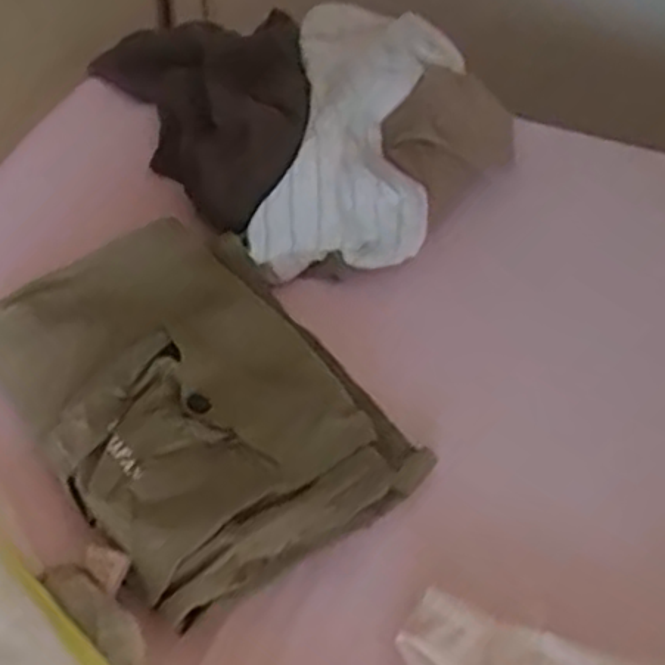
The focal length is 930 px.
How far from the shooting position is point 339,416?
0.610 meters

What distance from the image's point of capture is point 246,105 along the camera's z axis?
2.297 feet

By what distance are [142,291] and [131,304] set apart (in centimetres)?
1.4

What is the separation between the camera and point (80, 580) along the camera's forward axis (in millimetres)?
531

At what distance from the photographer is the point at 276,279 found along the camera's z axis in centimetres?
70.9

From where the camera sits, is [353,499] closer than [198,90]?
Yes

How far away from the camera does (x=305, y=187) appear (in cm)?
68.7

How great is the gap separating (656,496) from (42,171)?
73.3cm

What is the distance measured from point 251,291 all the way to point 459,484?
59.0 centimetres

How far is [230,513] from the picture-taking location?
0.543m

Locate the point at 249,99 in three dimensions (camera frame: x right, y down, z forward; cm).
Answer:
(-6.3, -17.1, 70.5)

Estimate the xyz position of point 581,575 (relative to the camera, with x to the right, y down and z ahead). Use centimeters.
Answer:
(29.9, 29.8, 116.9)

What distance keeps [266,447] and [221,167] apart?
0.757 ft

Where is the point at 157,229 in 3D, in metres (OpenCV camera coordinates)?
(-0.134, -0.078, 0.707)

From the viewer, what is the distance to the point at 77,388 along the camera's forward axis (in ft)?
1.988

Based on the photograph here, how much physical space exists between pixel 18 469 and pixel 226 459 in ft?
0.481

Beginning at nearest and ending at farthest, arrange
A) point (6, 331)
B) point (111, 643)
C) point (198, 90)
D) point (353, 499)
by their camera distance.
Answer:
point (111, 643) < point (353, 499) < point (6, 331) < point (198, 90)

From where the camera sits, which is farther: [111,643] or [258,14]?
[258,14]

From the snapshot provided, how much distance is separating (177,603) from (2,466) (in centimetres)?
16.2

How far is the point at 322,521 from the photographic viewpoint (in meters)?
0.557

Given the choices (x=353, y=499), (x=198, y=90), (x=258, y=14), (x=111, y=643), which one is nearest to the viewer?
(x=111, y=643)

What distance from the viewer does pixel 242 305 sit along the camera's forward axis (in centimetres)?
66.3
